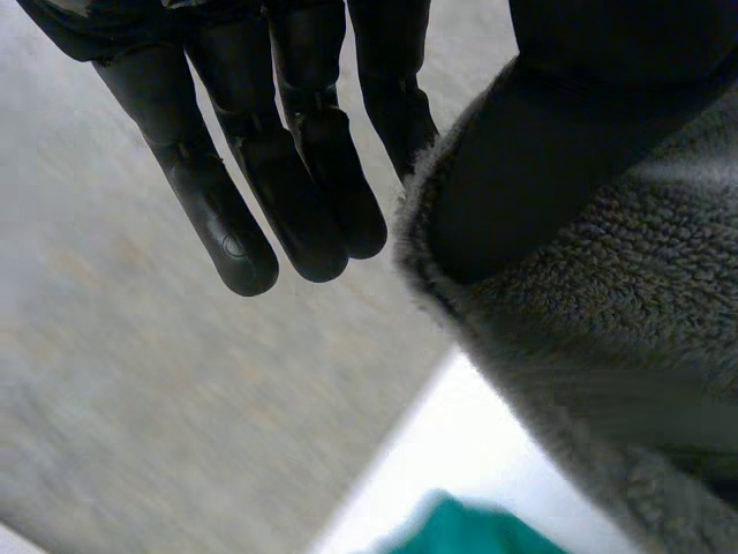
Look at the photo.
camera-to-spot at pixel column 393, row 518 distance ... 45.3 cm
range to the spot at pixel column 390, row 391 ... 60.3 cm
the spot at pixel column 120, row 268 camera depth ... 54.9 cm
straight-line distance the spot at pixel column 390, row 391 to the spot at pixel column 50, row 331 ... 42.1 cm
